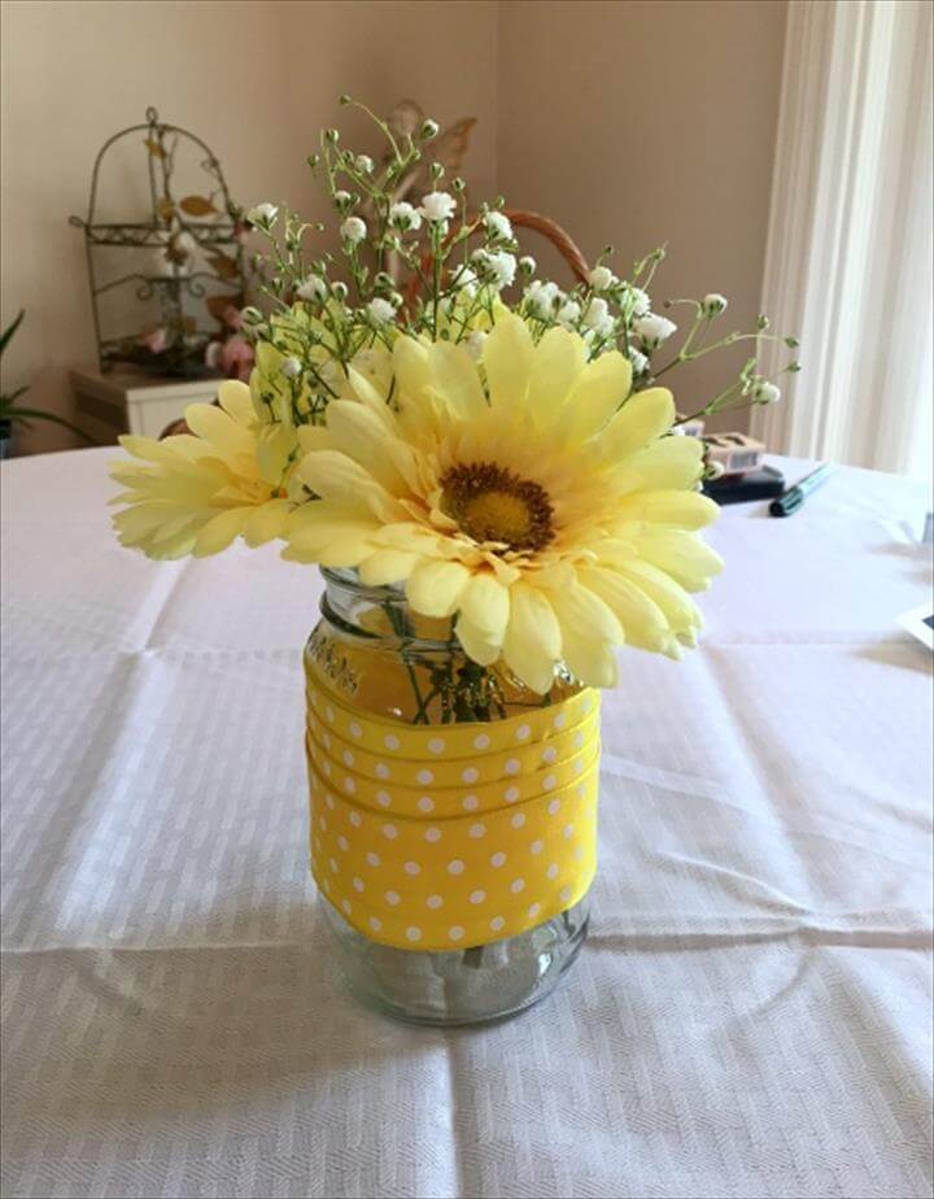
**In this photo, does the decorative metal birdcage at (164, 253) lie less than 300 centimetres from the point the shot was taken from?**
Yes

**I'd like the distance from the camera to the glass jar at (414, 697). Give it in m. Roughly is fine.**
0.53 metres

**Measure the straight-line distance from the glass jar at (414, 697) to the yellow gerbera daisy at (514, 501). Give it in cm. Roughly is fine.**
8 centimetres

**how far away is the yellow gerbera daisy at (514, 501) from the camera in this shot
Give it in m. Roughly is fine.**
0.48 metres

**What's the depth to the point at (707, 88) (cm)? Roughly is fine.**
183 centimetres

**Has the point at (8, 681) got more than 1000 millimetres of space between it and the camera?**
No

